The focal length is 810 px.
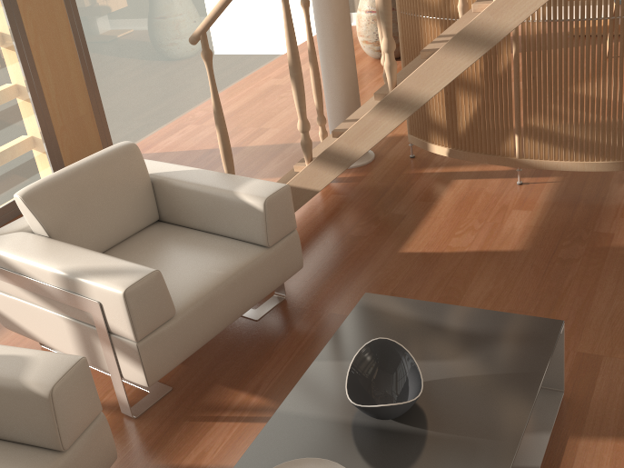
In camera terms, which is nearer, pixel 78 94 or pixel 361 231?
pixel 361 231

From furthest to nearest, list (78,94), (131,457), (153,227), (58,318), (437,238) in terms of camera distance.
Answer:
(78,94) > (437,238) > (153,227) > (58,318) > (131,457)

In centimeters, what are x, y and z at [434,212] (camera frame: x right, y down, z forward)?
(62, -11, 407)

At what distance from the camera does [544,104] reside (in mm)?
3955

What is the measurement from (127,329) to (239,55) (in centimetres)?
441

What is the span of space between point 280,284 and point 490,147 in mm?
1590

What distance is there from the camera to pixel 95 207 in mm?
3223

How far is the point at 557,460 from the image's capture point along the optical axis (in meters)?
2.47

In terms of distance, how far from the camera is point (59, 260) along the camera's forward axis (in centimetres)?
285

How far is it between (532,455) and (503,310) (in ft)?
2.73

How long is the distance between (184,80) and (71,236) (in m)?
3.17

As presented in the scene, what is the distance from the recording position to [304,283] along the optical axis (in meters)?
3.62

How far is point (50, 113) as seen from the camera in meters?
4.91

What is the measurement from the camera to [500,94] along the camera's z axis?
13.3 feet

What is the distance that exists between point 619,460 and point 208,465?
129cm

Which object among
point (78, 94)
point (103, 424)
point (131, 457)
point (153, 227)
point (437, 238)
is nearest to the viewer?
point (103, 424)

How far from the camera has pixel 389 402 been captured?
234 centimetres

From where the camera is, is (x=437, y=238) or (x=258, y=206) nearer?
(x=258, y=206)

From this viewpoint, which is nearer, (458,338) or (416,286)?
(458,338)

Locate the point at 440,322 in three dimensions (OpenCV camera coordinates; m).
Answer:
(0.43, 0.29, 2.68)

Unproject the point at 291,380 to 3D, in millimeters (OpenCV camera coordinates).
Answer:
(-77, 542, 3008)

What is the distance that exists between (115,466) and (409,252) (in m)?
1.66

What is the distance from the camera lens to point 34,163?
191 inches
